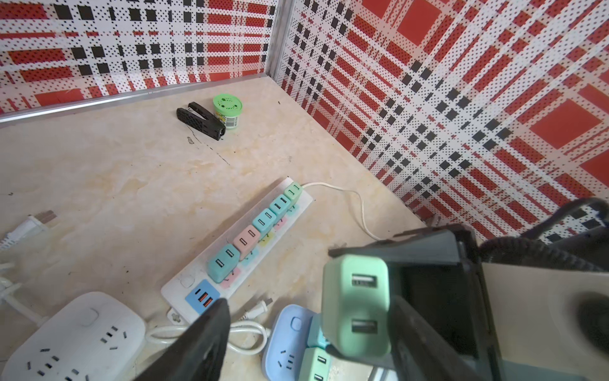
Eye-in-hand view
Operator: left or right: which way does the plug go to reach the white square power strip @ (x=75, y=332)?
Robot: left
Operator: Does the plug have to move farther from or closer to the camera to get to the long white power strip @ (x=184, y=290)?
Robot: farther
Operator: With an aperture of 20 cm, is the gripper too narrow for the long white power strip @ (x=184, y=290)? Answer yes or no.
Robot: no
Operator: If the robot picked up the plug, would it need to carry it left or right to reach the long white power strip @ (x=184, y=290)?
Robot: left
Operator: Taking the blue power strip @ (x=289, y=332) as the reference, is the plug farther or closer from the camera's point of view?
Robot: closer
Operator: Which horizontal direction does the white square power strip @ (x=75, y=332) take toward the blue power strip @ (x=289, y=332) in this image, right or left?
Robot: right
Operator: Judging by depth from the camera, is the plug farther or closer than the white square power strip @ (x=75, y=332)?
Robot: closer
